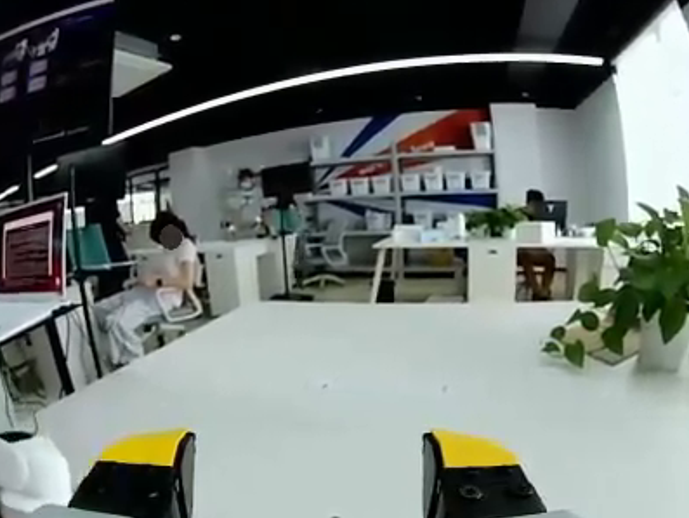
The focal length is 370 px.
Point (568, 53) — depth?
3444 millimetres, roughly.
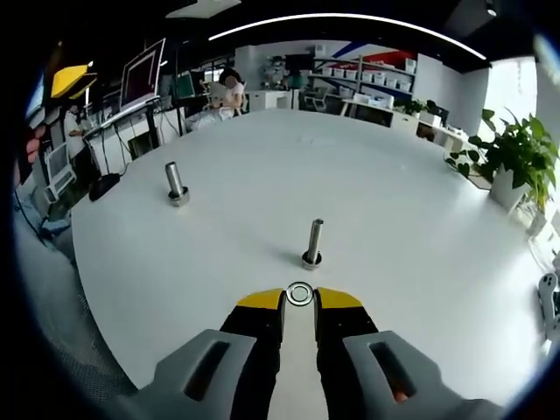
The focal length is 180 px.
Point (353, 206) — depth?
271 millimetres, roughly.
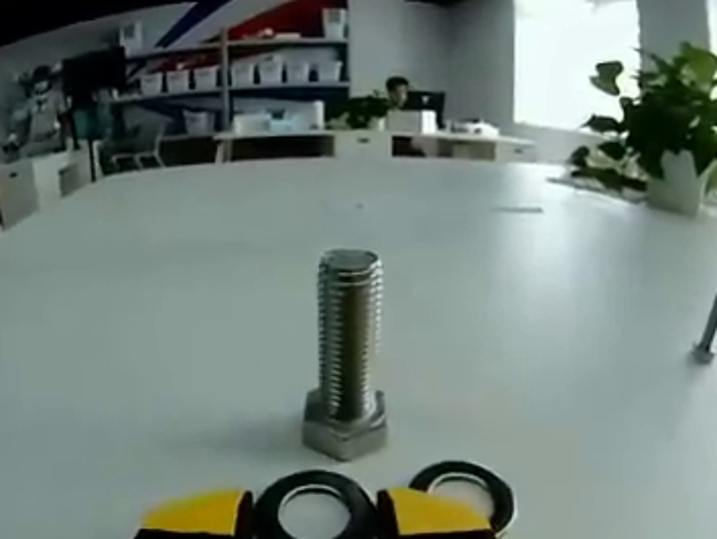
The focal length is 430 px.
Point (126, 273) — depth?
301 millimetres, roughly.
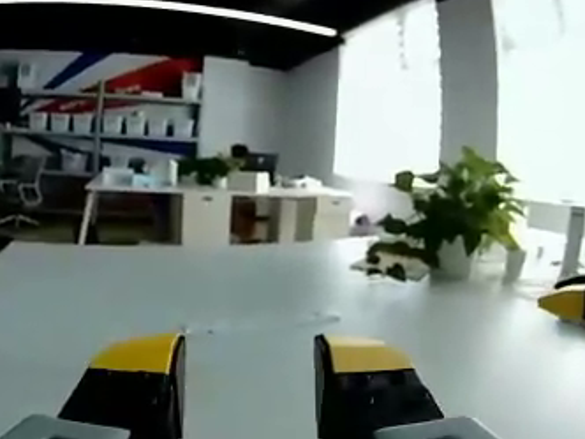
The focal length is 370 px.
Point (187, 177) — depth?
3183 millimetres, roughly.
